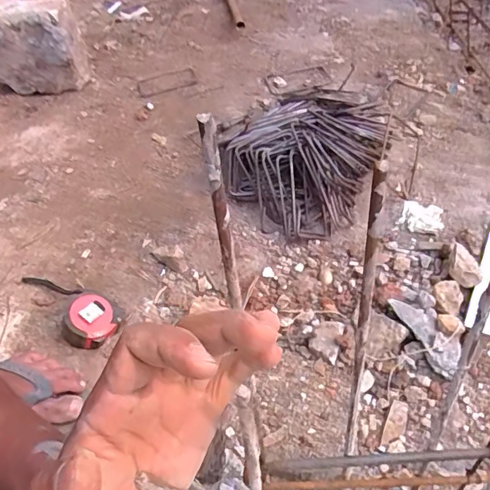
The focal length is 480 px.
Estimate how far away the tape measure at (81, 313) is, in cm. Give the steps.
Edge pixels: (22, 282), (120, 308)
Real size ≈ 15.1 cm
Size in the image = √((120 − 22)² + (308 − 282)²) = 101 px
Depth = focal length × real size / size in the image = 480 × 15.1 / 101 = 71.8 cm
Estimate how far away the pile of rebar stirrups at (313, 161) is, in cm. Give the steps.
Edge pixels: (221, 156), (379, 156)
Real size ≈ 28.4 cm
Size in the image = 379 − 221 = 158 px
Depth = focal length × real size / size in the image = 480 × 28.4 / 158 = 86.3 cm
